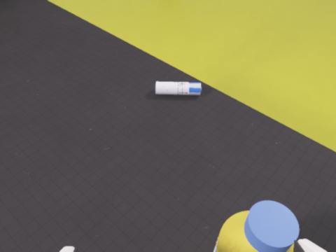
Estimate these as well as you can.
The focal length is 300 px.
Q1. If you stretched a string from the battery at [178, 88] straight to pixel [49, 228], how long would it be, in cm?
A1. About 24.5 centimetres.

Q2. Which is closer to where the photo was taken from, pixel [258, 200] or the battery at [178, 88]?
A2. Pixel [258, 200].

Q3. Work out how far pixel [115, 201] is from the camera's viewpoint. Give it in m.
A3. About 0.326 metres.

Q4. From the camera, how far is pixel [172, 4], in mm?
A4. About 2492 millimetres.

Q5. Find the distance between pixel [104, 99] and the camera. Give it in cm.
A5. About 44.0 centimetres.

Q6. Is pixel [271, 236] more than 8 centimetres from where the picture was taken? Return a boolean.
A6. True

